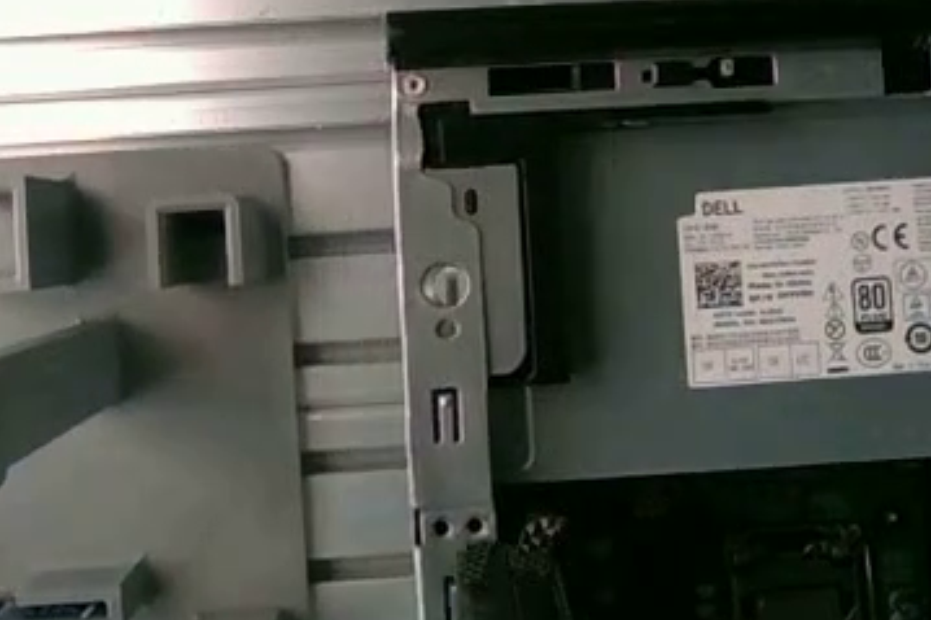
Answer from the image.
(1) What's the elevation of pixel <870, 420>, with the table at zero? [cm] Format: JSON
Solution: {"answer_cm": 15.6}
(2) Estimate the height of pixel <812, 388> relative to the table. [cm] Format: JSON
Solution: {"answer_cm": 15.6}
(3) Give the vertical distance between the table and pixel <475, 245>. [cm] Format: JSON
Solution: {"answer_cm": 17.0}
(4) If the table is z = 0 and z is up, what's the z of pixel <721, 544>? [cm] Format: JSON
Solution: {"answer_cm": 1.7}
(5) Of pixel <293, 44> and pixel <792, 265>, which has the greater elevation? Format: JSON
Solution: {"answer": "pixel <792, 265>"}
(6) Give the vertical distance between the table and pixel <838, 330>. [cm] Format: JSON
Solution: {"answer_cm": 15.7}
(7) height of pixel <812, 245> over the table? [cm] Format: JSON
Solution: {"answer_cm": 15.7}
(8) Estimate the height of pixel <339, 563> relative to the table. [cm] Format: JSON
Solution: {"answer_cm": 0.0}
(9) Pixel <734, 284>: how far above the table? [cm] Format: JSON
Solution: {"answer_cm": 15.7}
